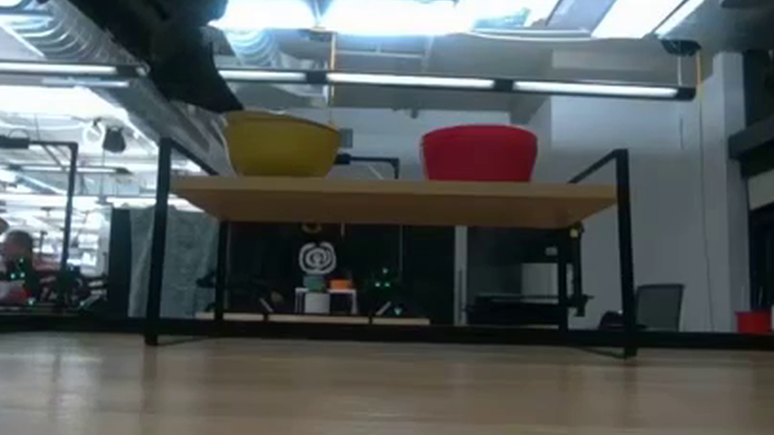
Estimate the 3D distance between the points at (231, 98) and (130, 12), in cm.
11.8
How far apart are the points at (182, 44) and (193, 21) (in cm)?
2.3
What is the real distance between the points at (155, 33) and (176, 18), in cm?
2.2
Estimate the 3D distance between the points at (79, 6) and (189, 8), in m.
0.13
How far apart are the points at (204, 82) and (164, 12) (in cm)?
7.4
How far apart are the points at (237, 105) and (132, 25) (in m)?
0.12
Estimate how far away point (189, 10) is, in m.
0.54
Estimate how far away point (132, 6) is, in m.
0.58
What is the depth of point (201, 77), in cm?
61.8
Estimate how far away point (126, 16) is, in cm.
58.3
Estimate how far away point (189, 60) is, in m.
0.59
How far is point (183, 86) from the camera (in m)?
0.60
